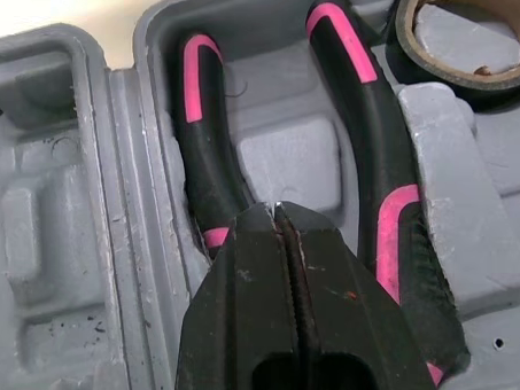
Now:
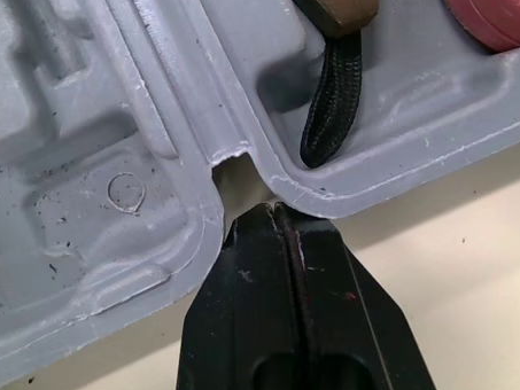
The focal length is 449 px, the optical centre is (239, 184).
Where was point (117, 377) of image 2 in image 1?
out of view
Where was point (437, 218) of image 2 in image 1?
out of view
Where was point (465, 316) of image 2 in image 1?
out of view
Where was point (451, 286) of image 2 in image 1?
out of view
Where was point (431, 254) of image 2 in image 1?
out of view
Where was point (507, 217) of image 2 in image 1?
out of view
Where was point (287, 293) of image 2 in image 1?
on the gripper
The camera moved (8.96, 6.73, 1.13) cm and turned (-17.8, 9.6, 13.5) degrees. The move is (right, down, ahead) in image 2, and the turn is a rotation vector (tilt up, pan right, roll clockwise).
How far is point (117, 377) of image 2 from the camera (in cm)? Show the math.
Match in image 1: out of view, so can't triangulate
Depth by eye ~ 9.8 cm
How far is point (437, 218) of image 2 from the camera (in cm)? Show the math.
Match in image 1: out of view, so can't triangulate
Depth by eye ~ 9.5 cm
